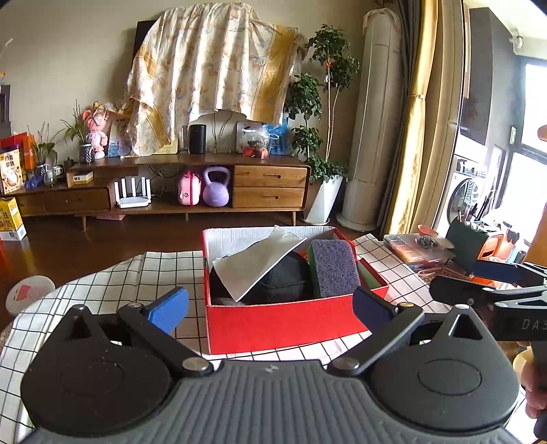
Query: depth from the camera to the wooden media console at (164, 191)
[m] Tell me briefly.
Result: Its depth is about 1.81 m.
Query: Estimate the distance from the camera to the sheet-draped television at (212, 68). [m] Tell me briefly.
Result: The sheet-draped television at (212, 68) sits about 1.45 m away.
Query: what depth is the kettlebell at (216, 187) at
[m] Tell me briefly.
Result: Roughly 1.63 m from the viewpoint.
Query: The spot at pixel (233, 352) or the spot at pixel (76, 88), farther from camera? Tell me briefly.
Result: The spot at pixel (76, 88) is the farther one.
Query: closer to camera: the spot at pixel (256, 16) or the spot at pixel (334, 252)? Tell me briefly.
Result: the spot at pixel (334, 252)
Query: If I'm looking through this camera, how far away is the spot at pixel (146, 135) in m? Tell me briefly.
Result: Estimated at 1.53 m.
